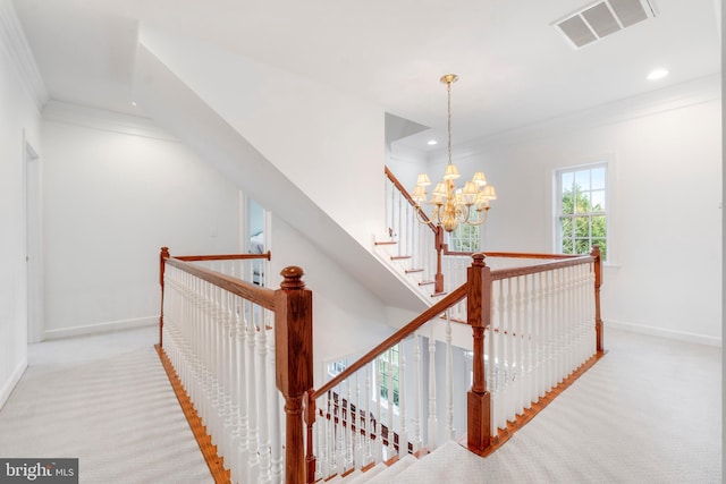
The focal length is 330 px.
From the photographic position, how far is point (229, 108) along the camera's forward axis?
105 inches

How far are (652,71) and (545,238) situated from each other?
6.93 feet

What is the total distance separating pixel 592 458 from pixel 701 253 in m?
3.02

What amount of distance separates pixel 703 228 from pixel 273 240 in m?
4.60

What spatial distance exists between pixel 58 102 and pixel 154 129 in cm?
94

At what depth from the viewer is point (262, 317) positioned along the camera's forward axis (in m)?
1.22

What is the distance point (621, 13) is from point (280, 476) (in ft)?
11.3

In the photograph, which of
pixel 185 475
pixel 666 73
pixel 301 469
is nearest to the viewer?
pixel 301 469

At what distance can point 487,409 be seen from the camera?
177 centimetres

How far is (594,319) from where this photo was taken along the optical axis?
3.07 m

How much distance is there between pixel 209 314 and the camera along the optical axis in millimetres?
1772

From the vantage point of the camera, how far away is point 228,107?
265cm

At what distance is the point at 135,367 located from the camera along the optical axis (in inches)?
115

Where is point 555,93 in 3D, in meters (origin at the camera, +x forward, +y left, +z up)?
(3.62, -2.10, 1.62)

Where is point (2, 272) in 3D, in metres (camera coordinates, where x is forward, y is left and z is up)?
(2.39, 2.60, -0.22)

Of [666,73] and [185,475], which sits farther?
[666,73]

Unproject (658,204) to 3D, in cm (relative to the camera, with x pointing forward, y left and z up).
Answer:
(363, -324, 41)

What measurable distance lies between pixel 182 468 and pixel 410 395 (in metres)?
4.43

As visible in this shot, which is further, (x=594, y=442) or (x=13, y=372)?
(x=13, y=372)

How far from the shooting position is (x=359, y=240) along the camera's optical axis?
11.4ft

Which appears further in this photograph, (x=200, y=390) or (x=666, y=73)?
(x=666, y=73)

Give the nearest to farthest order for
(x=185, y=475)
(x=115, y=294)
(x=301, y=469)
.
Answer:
(x=301, y=469) → (x=185, y=475) → (x=115, y=294)

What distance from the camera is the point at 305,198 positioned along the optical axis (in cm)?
314
